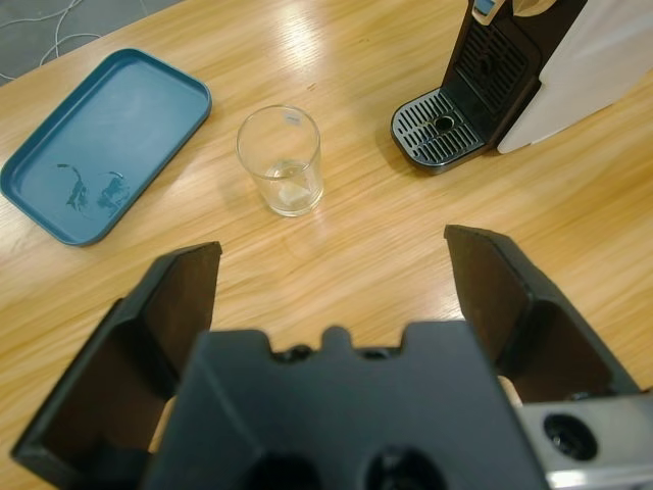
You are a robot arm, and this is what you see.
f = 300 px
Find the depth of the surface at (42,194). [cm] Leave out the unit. 34.6
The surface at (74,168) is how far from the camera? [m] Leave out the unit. 0.352
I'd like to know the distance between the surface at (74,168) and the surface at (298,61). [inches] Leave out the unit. 11.7
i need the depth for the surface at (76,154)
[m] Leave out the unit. 0.357
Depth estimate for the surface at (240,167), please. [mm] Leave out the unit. 345
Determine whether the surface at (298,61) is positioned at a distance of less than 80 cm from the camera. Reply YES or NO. YES
